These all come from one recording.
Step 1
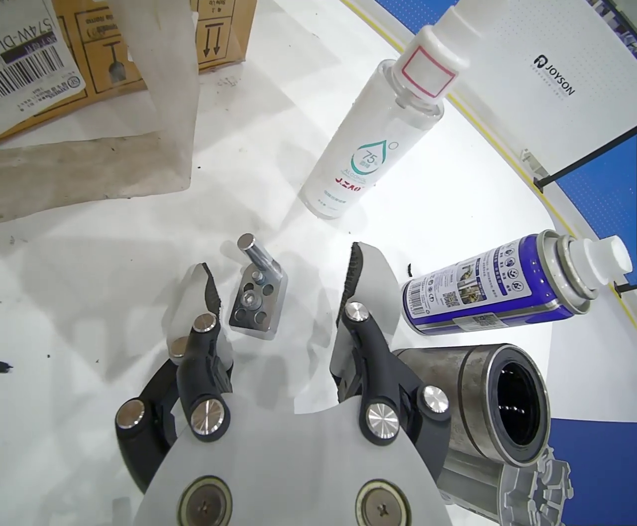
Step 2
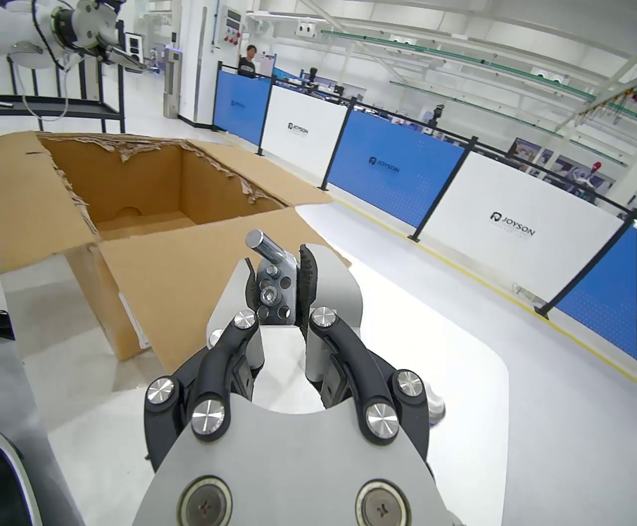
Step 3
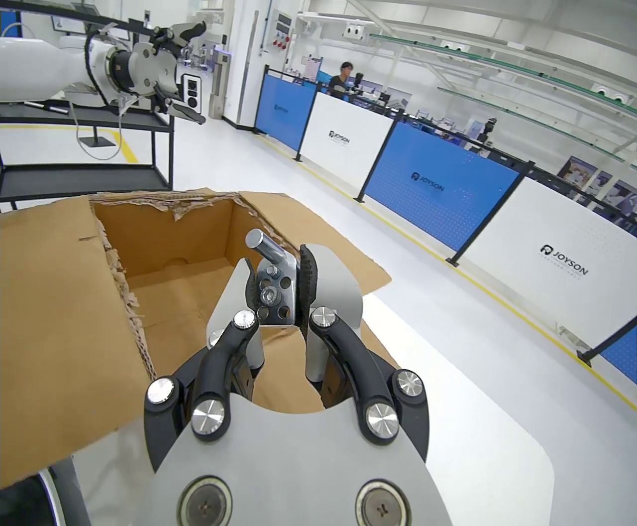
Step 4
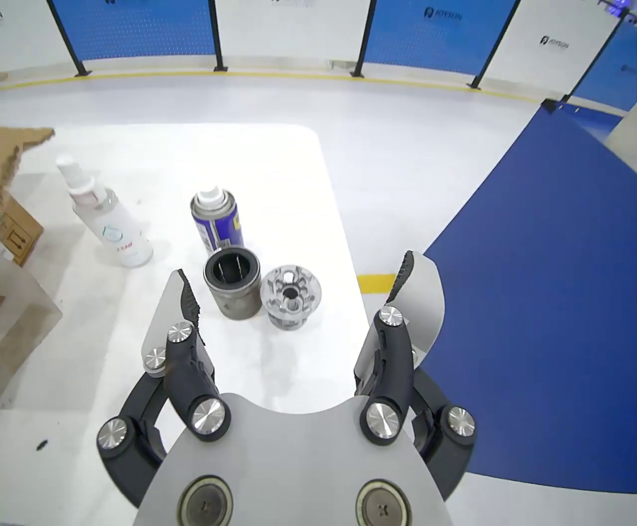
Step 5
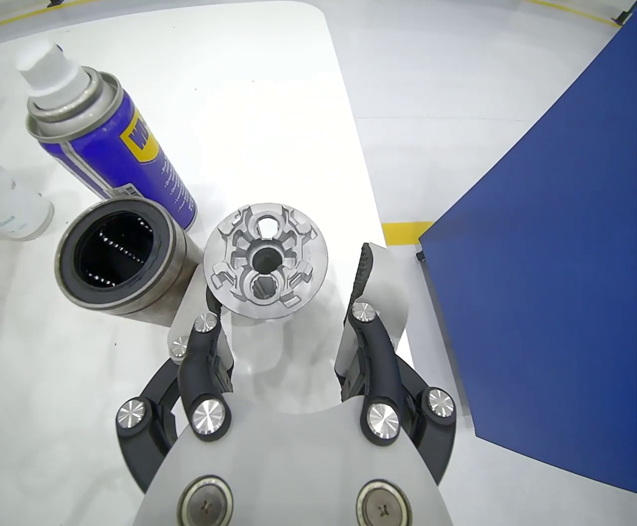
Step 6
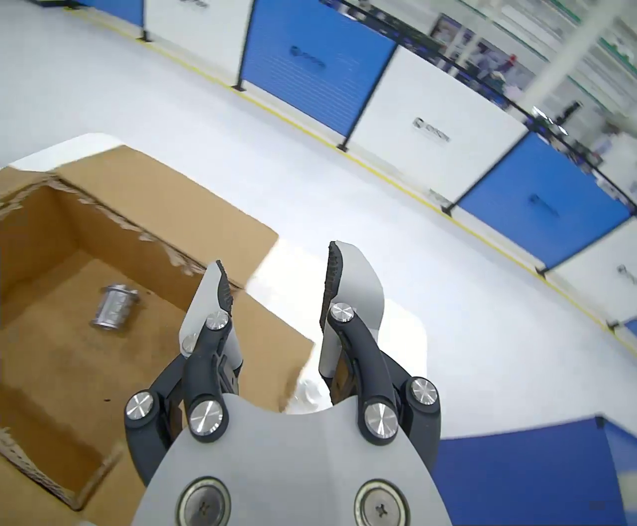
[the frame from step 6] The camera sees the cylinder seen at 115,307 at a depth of 35 centimeters.
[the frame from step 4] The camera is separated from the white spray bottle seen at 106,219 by 23 centimeters.
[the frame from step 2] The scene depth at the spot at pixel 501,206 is 225 centimeters.
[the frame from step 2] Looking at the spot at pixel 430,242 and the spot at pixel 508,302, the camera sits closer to the spot at pixel 508,302.
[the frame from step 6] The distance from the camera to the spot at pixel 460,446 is 76 centimeters.
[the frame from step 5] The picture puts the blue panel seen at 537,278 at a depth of 43 centimeters.
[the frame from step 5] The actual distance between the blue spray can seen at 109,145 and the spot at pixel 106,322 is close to 11 centimeters.
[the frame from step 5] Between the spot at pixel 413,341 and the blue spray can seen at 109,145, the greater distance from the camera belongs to the spot at pixel 413,341.
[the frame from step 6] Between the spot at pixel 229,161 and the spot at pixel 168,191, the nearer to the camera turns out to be the spot at pixel 168,191.
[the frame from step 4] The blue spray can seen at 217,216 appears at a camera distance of 23 centimeters.
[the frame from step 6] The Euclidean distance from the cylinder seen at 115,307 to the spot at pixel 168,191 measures 18 centimeters.
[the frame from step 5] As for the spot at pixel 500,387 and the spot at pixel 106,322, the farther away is the spot at pixel 500,387.
